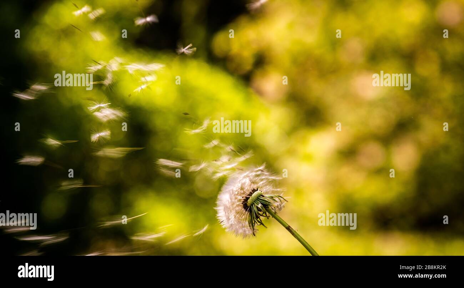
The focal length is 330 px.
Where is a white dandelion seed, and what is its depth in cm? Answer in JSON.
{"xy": [241, 196], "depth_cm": 18.5}
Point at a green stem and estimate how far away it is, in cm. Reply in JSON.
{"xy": [292, 232], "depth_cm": 17.0}
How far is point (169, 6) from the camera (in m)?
0.236
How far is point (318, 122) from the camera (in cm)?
23.6
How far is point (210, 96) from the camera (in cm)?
23.5
